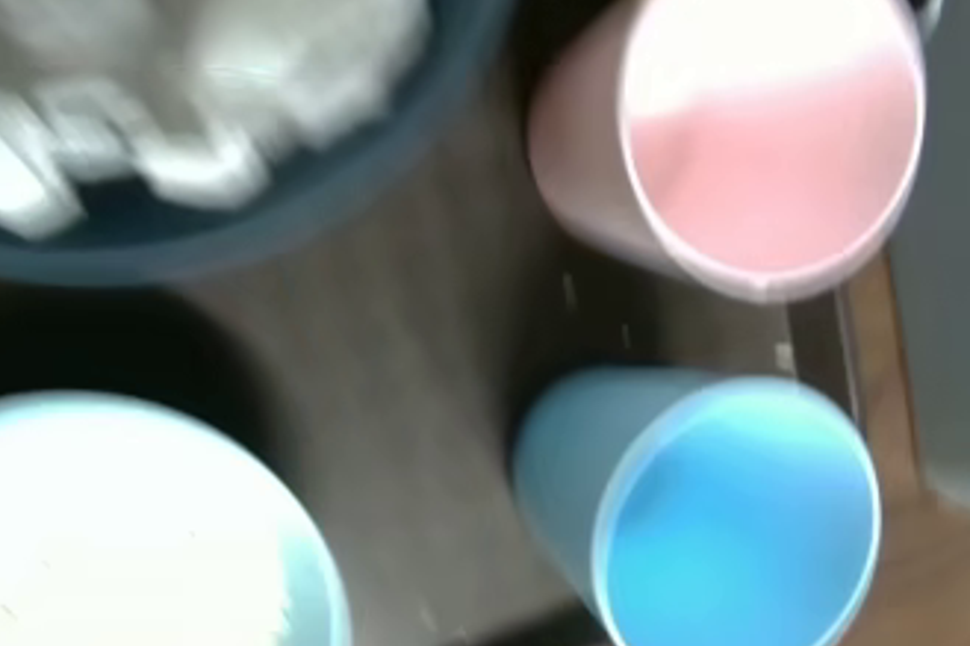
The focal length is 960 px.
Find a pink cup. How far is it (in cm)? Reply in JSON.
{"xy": [732, 98], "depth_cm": 25.6}
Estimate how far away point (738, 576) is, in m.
0.263
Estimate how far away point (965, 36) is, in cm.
26.9
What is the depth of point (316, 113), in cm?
21.1
